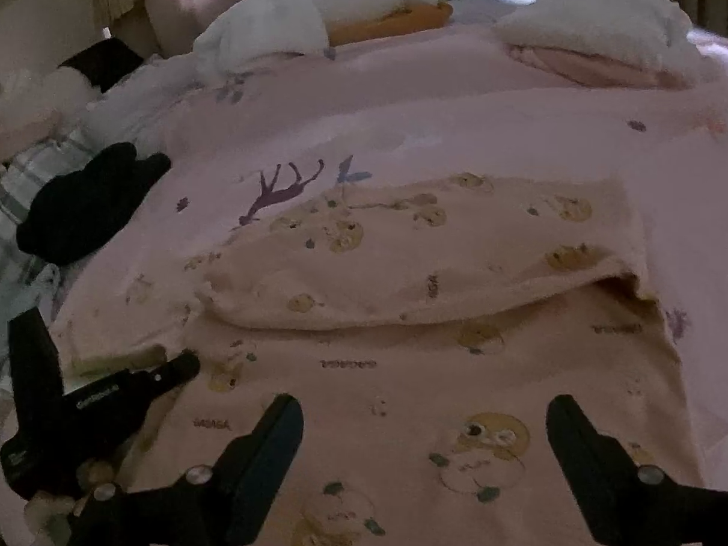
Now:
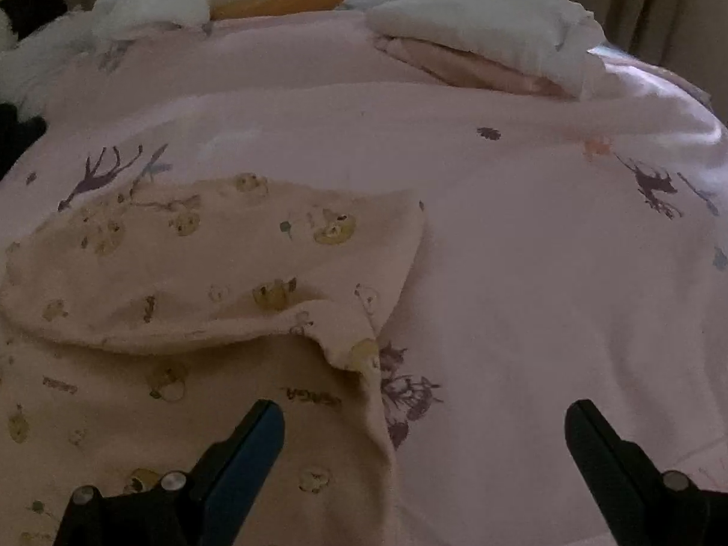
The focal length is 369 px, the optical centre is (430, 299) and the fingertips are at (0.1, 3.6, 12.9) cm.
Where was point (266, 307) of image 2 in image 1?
[561, 268]
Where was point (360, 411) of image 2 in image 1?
[658, 329]
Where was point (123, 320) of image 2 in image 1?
[409, 298]
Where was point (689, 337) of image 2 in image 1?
out of view
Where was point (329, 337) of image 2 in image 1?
[640, 276]
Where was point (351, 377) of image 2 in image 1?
[649, 305]
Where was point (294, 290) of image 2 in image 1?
[586, 252]
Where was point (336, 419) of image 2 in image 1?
[638, 340]
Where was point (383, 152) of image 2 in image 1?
[570, 148]
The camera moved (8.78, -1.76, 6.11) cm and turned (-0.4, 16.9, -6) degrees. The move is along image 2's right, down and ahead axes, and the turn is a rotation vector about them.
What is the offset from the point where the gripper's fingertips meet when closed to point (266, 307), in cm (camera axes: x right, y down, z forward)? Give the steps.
Match in image 1: (561, 268)
Lens distortion: too large to triangulate
Depth: about 15.3 cm
Right of the camera: about -7.3 cm
Down from the camera: about 0.4 cm
Offset = (right, down, depth) - fingertips = (-7.3, 0.4, 15.3) - (0.1, 3.6, 12.9) = (-7.4, -3.2, 2.4) cm
Between the fingers? no
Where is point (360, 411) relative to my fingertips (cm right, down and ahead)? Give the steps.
Match in image 1: (658, 329)
Lens distortion: too large to triangulate
Depth: about 13.6 cm
Right of the camera: about -2.7 cm
Down from the camera: about 4.3 cm
Offset = (right, down, depth) - fingertips = (-2.7, 4.3, 13.6) - (0.1, 3.6, 12.9) = (-2.8, 0.7, 0.7) cm
Between the fingers? maybe
